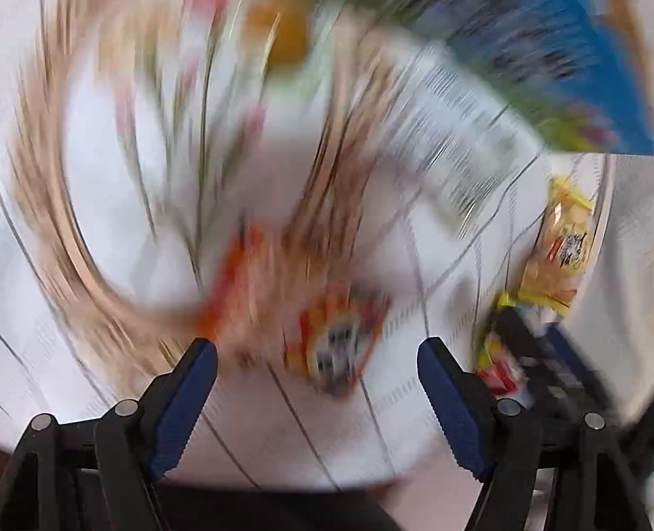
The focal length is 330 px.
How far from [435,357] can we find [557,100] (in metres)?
0.18

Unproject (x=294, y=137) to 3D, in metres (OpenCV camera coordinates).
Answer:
(-0.016, -0.062, 0.148)

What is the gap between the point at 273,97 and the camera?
13.9cm

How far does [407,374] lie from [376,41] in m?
0.21

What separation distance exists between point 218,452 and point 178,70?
22.7 cm

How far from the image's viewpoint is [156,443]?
6.2 centimetres

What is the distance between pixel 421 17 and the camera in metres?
0.13

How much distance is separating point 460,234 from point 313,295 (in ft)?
0.33

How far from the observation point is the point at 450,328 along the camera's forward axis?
0.21 m

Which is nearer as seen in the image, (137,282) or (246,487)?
(137,282)

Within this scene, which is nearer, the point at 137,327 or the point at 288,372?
the point at 137,327

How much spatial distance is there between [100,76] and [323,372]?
0.20 m

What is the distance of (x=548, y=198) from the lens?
0.728 ft

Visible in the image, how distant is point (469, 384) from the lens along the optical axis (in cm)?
8.4

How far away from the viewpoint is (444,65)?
6.33 inches

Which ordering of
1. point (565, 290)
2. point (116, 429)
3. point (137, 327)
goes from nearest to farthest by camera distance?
point (116, 429), point (137, 327), point (565, 290)

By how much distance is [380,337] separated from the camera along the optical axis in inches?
7.88

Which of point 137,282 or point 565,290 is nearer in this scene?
point 137,282

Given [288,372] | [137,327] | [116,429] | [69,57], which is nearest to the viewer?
[116,429]

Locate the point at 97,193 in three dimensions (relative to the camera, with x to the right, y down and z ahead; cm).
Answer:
(-10.6, -3.3, 12.1)

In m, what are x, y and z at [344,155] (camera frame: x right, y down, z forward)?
(0.009, -0.056, 0.159)

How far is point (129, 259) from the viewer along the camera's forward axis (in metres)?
0.14
